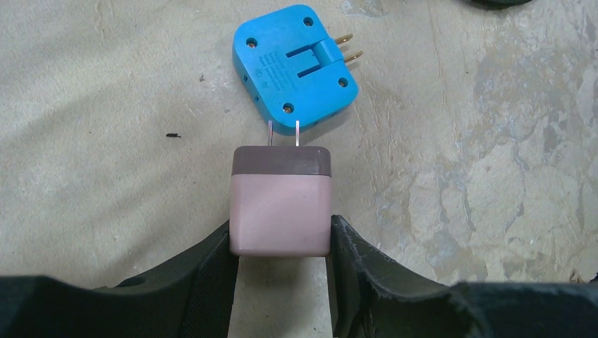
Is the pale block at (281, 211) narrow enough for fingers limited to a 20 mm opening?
nope
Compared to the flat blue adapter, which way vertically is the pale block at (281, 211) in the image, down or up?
down
